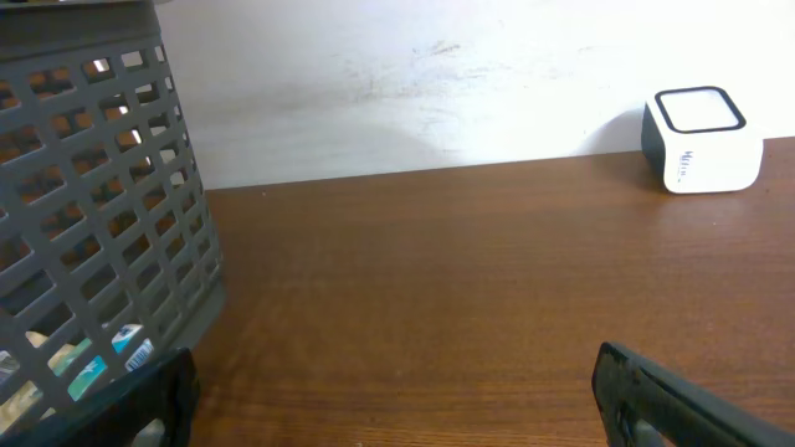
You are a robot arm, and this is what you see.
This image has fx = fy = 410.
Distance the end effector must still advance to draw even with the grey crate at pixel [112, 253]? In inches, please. 6.0
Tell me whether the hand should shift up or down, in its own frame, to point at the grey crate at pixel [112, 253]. down
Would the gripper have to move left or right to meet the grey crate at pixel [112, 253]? left
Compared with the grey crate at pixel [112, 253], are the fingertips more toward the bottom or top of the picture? bottom
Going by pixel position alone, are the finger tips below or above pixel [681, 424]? above
